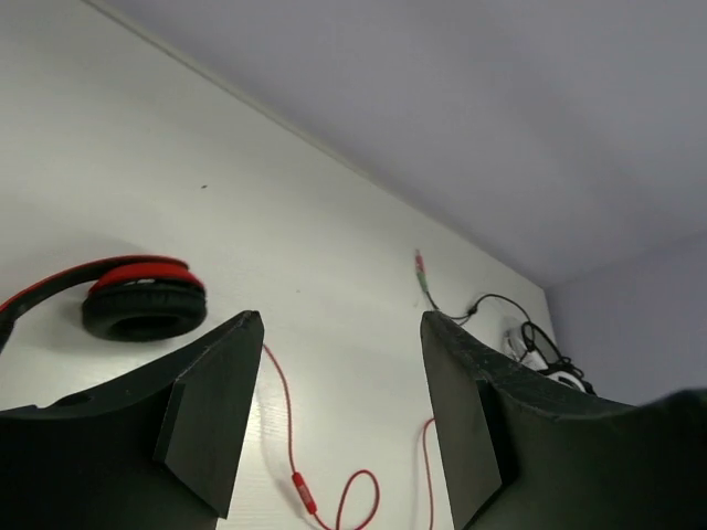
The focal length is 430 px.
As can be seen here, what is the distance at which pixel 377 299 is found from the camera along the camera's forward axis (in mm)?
583

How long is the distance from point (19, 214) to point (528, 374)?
400 millimetres

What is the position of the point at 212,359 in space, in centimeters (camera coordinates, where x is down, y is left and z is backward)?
(2.0, 3.2, -9.6)

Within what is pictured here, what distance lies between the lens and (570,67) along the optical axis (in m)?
0.55

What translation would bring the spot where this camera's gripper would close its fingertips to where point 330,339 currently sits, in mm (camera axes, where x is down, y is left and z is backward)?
(63, 24, -354)

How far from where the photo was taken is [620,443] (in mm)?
47

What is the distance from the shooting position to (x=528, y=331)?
31.21 inches

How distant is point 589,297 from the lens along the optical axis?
93.3 centimetres

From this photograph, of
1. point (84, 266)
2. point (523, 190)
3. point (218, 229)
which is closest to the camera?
point (84, 266)

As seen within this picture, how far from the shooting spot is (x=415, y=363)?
59.4 cm

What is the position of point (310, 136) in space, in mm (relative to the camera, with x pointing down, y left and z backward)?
(-197, 67, -629)

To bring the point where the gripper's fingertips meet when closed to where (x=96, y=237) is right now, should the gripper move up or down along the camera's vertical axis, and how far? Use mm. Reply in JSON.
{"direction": "up", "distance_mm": 45}

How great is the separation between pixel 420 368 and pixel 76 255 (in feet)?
1.38

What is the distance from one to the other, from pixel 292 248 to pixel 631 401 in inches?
27.95

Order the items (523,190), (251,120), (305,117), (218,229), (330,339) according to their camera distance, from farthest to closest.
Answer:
(523,190), (305,117), (251,120), (330,339), (218,229)

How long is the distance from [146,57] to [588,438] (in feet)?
1.88

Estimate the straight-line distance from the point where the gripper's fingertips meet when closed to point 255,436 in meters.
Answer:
0.30

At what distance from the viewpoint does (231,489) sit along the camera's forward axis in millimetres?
112

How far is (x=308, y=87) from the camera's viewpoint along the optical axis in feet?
1.89

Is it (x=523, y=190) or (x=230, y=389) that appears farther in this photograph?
(x=523, y=190)

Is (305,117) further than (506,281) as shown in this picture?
No

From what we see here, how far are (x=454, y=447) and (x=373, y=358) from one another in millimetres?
440

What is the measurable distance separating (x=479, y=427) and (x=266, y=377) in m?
0.37

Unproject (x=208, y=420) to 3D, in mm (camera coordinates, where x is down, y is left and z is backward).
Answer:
(32, 32, -91)

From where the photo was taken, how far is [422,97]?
1.926 feet

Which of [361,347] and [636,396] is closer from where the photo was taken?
[361,347]

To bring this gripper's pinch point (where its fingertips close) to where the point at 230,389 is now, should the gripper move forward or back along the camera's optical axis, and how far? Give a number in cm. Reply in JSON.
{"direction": "back", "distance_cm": 4.1}
